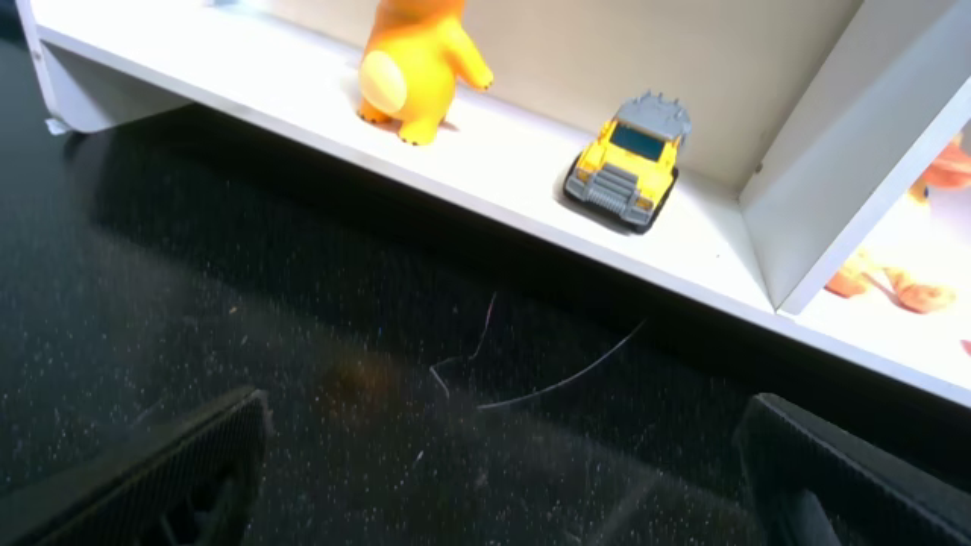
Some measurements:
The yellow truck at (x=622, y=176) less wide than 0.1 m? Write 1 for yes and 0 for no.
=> 1
